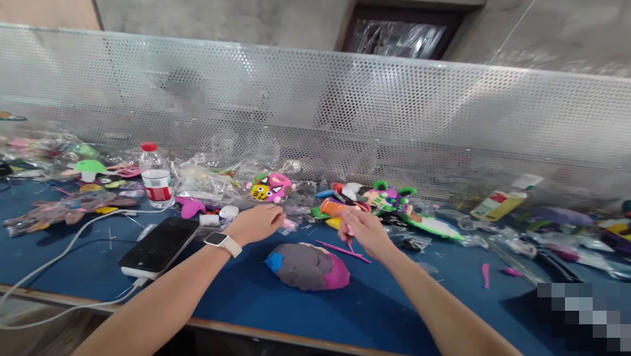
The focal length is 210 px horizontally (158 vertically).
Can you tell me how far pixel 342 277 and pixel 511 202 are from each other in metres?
0.728

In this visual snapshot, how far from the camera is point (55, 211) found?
0.364m

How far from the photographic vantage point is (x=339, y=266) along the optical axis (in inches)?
15.81

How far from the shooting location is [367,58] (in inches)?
25.02

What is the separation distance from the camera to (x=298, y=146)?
31.06 inches

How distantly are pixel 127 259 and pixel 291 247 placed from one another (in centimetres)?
29.9

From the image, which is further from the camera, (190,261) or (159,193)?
(159,193)

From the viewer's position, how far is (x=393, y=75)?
668 mm

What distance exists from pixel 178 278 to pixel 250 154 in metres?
0.611

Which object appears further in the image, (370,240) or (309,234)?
(309,234)

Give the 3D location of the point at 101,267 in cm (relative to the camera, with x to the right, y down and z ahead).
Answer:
(-38.5, 21.4, 28.5)

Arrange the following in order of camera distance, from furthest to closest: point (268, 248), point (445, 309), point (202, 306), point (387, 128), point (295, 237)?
point (387, 128)
point (295, 237)
point (268, 248)
point (445, 309)
point (202, 306)

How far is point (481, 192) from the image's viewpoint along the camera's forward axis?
3.083 ft

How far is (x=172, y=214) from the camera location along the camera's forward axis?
48.6cm

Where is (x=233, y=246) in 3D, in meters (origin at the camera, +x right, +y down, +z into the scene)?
(-0.143, 0.160, 0.343)

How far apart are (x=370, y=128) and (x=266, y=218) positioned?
20.20 inches

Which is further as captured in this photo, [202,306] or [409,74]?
[409,74]

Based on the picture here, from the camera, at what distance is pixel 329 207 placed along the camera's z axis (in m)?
0.594

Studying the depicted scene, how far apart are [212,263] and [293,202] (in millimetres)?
375

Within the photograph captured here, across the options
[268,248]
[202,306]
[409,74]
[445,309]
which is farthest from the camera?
[409,74]

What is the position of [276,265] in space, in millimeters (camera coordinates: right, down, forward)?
(-70, 216, 372)

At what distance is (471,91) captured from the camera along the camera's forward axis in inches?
27.76

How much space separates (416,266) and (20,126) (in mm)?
1293
